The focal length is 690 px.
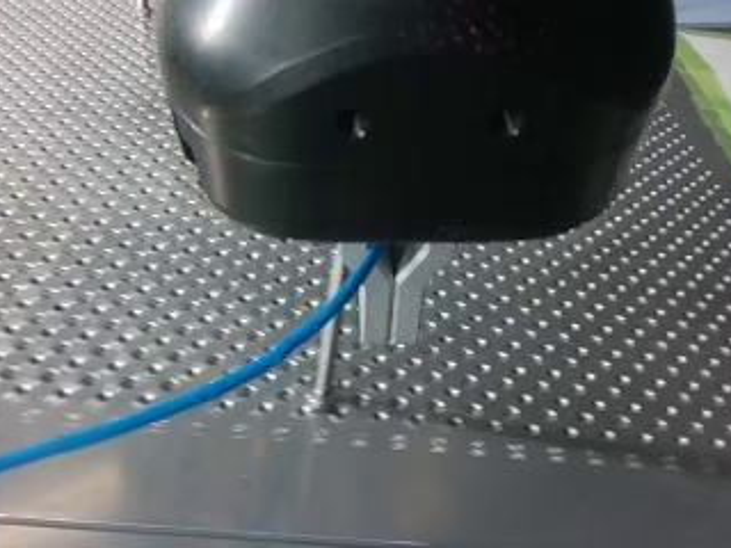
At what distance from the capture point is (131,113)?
0.555m

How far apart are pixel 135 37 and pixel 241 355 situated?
418 mm

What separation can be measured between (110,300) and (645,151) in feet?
1.493

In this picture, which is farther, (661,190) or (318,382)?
(661,190)

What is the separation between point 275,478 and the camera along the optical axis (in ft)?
1.047

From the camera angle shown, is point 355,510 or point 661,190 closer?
point 355,510

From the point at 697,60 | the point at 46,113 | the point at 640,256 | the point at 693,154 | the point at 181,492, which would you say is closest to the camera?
the point at 181,492

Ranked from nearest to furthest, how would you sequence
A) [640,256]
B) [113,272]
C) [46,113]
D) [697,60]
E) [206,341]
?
[206,341]
[113,272]
[640,256]
[46,113]
[697,60]

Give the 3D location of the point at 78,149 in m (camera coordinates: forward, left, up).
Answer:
(0.506, 0.210, 0.091)

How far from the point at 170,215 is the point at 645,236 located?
335mm

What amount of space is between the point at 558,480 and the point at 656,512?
0.153 ft

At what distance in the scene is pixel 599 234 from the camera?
0.507 m

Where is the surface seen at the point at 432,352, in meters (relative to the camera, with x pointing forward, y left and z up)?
(0.399, -0.039, -0.045)

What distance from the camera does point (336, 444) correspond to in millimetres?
339

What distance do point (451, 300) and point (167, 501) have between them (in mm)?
208

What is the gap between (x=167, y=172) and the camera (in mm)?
498

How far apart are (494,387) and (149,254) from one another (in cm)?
22.3

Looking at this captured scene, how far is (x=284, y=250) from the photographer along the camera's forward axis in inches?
17.63

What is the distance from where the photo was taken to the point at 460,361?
39.2 centimetres

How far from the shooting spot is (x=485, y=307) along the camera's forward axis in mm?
432

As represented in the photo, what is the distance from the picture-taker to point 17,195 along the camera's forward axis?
45.6cm

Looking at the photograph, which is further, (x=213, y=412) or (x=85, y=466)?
(x=213, y=412)

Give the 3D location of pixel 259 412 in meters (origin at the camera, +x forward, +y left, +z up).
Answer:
(0.348, 0.054, -0.070)
